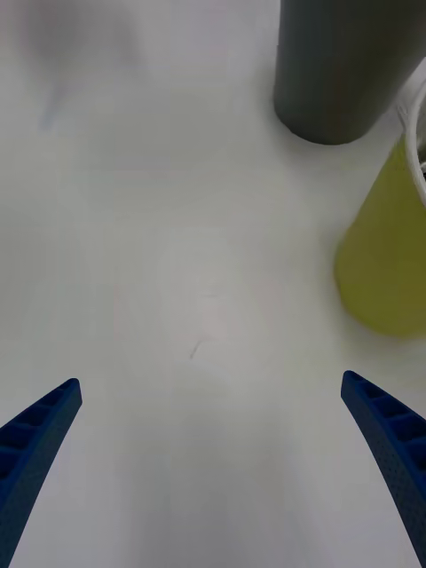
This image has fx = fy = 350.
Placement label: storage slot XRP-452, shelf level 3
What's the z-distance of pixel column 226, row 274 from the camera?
42.9cm
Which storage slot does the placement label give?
The label gives storage slot XRP-452.
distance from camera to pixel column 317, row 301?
42.2cm
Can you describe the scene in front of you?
You are looking down at a pale, mostly bare surface, with the tips of your two dark blue gripper fingers showing at the lower left and right. A dark gray container stands at the top right, and a yellowish-green one with a light rim is just below it, partly cut off by the edge of the view. There is a small faint mark near the middle of the surface and a blurry shadow at the upper left.
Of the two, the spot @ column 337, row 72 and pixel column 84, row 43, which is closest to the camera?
the spot @ column 337, row 72
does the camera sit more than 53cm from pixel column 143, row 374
no
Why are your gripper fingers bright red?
They aren't red; they're dark blue.
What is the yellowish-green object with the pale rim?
A cup or similar open container
